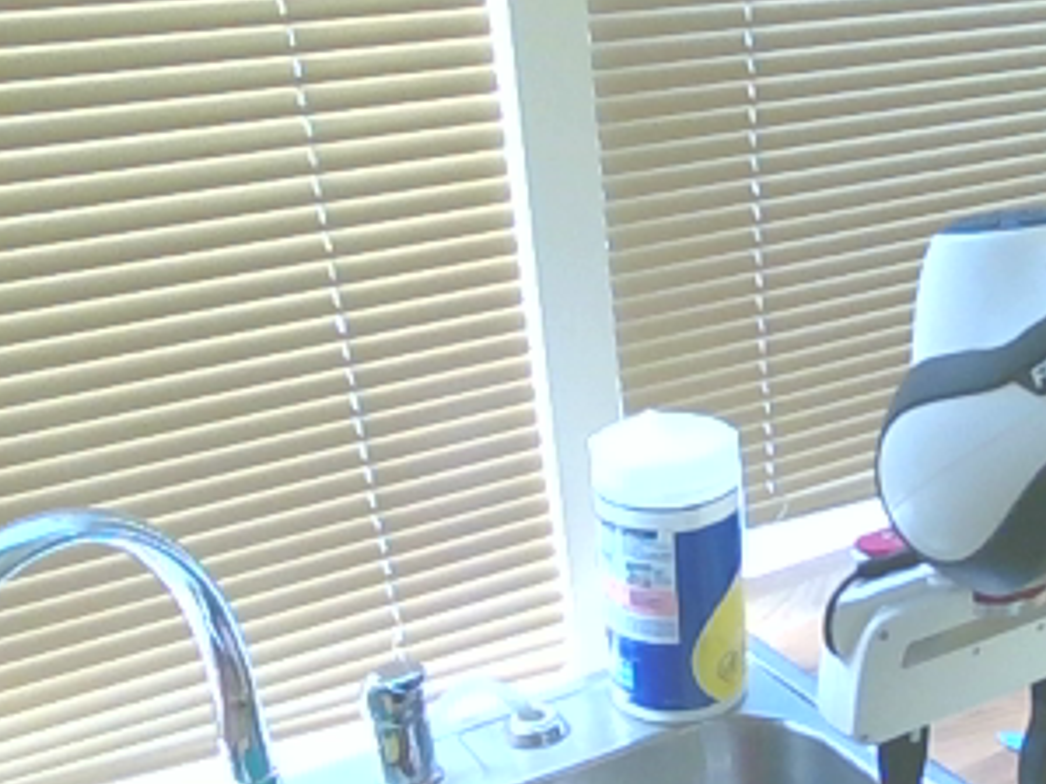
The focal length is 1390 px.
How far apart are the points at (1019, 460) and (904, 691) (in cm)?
21.2
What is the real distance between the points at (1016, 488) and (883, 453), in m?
0.07
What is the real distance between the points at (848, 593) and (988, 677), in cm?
10.4
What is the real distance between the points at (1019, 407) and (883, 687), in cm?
21.8
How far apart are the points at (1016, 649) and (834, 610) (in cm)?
11.8
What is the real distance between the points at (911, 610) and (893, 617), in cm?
1.1
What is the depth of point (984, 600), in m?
0.70
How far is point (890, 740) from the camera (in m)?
0.74
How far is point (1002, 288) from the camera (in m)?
0.63
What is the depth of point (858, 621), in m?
0.68
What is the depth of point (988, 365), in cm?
53.0
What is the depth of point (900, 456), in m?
0.56
